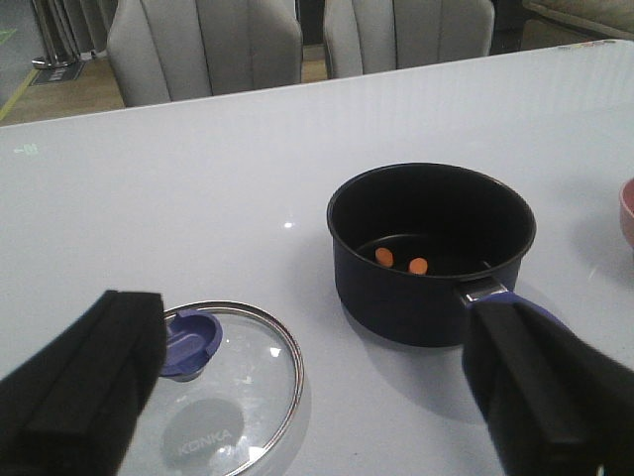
| the surface at (297,346) vs the surface at (422,225) closest | The surface at (297,346) |
| which farther the surface at (343,29) vs the table seen at (198,179) | The surface at (343,29) |
| the surface at (90,452) camera distance | 7.6 cm |
| lens-to-surface at (232,154) distance | 70.1 cm |
| viewer distance to the surface at (149,350) | 10.1 cm |
| the surface at (276,333) depth value | 42.7 cm |
| line length the surface at (297,346) to the table seen at (198,179) | 31.8 cm |
